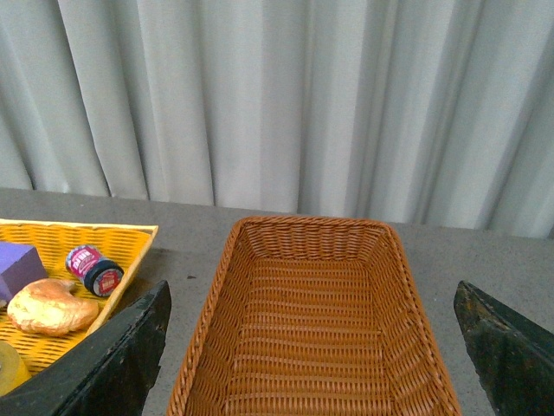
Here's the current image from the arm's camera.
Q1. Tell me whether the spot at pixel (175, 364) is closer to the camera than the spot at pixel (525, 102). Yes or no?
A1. Yes.

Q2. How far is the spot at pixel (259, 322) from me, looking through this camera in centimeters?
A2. About 42.9 centimeters.

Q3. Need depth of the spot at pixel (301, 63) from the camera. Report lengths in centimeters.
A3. About 55.1 centimeters.

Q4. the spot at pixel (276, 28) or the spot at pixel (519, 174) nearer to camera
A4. The spot at pixel (276, 28).

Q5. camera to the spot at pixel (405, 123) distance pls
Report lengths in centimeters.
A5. About 58.4 centimeters.

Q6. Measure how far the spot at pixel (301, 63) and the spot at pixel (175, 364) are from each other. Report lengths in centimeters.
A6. About 46.8 centimeters.

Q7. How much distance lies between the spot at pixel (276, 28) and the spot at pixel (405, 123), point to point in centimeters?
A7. About 26.2 centimeters.

